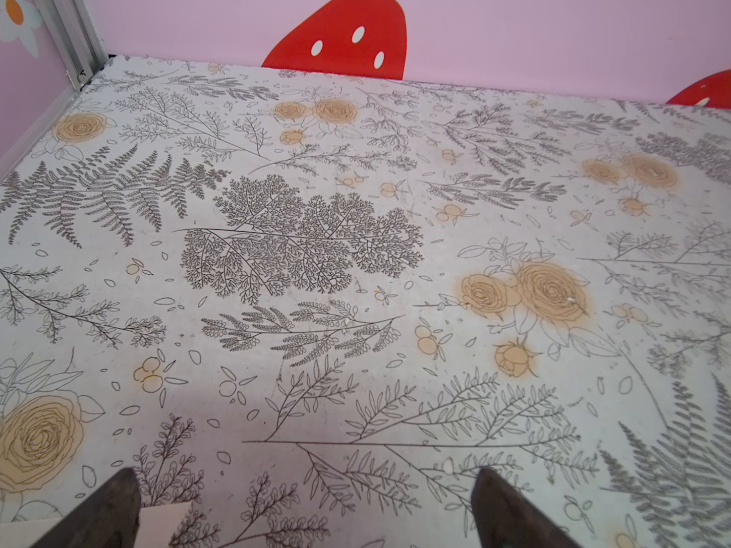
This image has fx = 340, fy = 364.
Figure out whether pixel column 397, row 208 or pixel column 111, row 460 is nearer the camera.
(A) pixel column 111, row 460
(B) pixel column 397, row 208
A
Figure out whether pixel column 513, row 422 or pixel column 180, row 8 is nearer the camera.
(A) pixel column 180, row 8
(B) pixel column 513, row 422
B
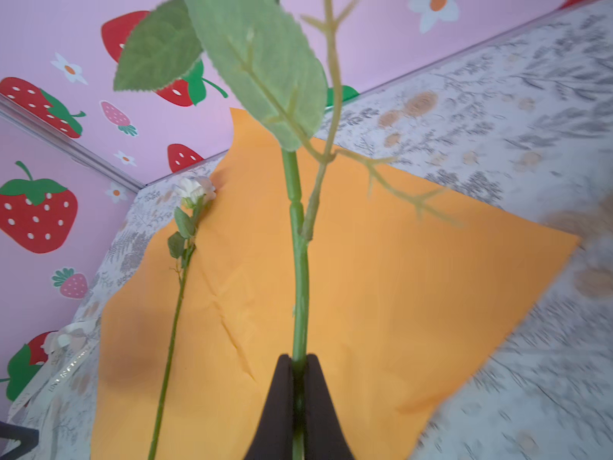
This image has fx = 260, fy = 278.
Figure out whether pixel column 158, row 166 or pixel column 504, row 343 is nearer the camera.
(A) pixel column 504, row 343
(B) pixel column 158, row 166
A
Figure out whether pixel column 422, row 86 or pixel column 307, row 399 is nearer the camera.
(A) pixel column 422, row 86
(B) pixel column 307, row 399
B
